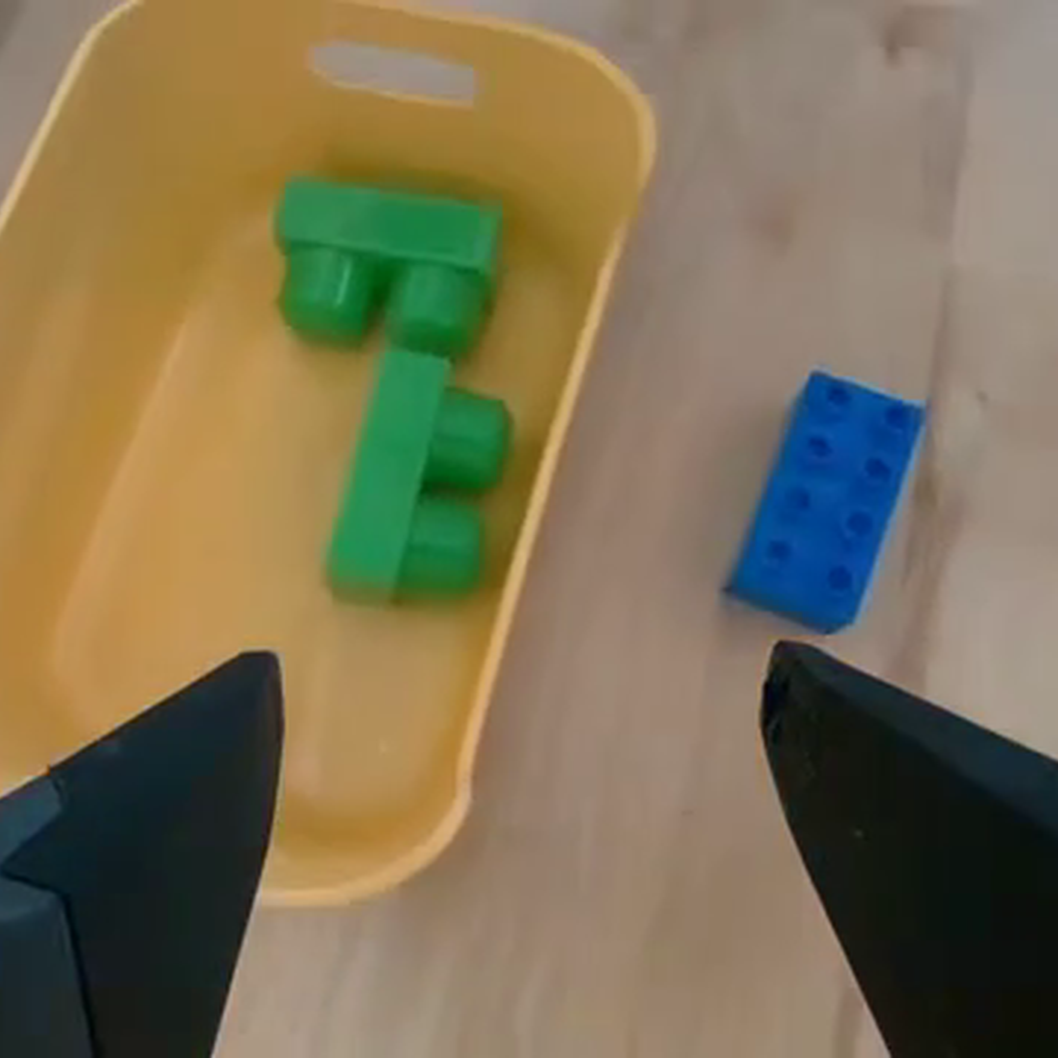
The blue block is approximately 3 cm in width.
The camera is separated from the blue block by 26 cm.
The true length of the blue block, not its pixel size, is 7 cm.
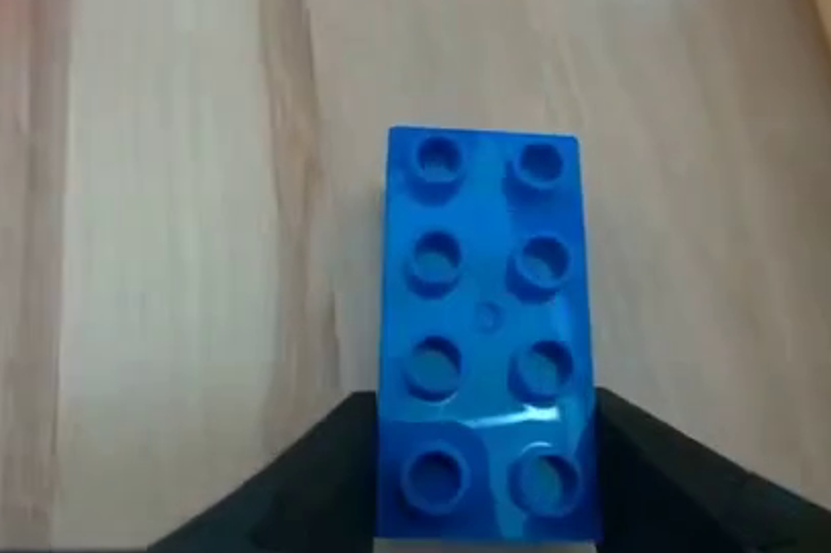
The camera is separated from the blue block by 10 cm.
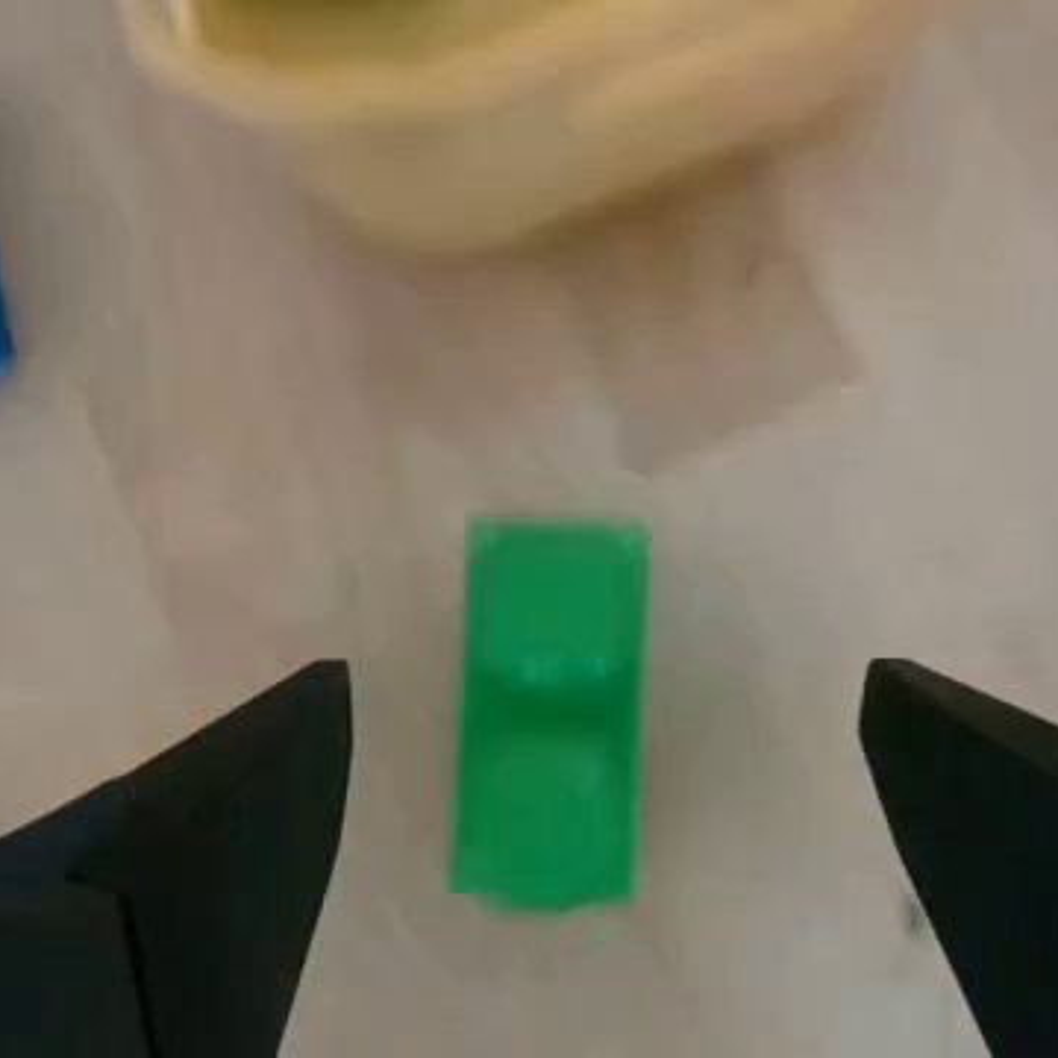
The camera is separated from the green block by 15 cm.
